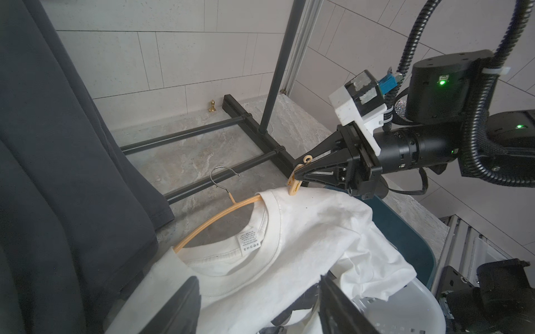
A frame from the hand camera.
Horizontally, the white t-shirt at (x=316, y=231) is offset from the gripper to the right.
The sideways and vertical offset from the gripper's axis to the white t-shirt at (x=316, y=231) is 3.3 in right and 4.3 in down.
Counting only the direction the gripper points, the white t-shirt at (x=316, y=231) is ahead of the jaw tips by 5.9 in.
